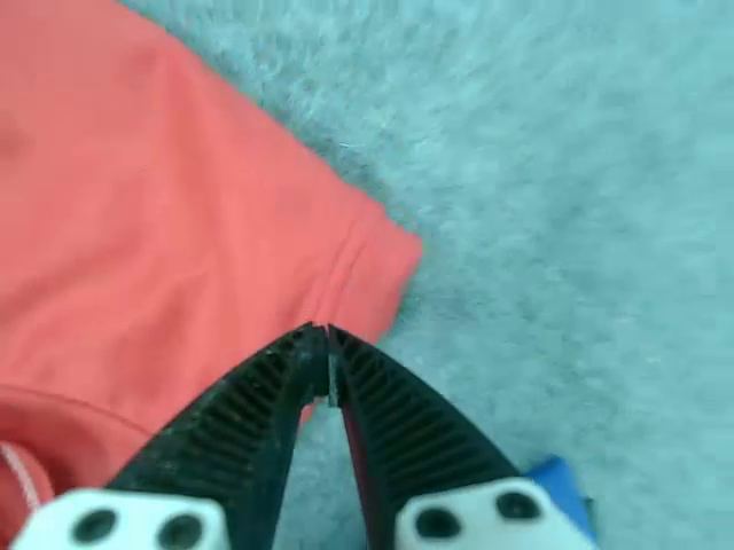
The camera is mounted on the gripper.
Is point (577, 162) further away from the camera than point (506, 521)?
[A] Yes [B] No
[A]
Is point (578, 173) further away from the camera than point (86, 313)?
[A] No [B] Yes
[B]
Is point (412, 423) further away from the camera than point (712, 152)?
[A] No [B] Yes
[A]
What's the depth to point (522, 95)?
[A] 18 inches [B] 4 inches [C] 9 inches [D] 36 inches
[C]
